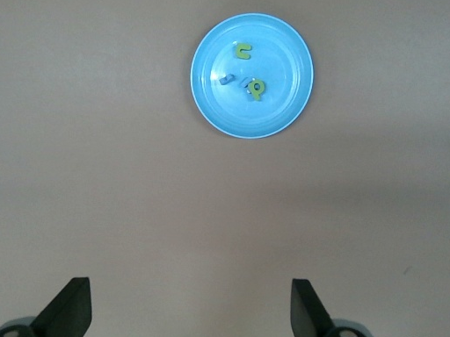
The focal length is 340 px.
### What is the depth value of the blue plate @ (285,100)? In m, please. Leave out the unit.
0.574

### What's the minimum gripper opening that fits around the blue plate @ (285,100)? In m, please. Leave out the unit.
0.201

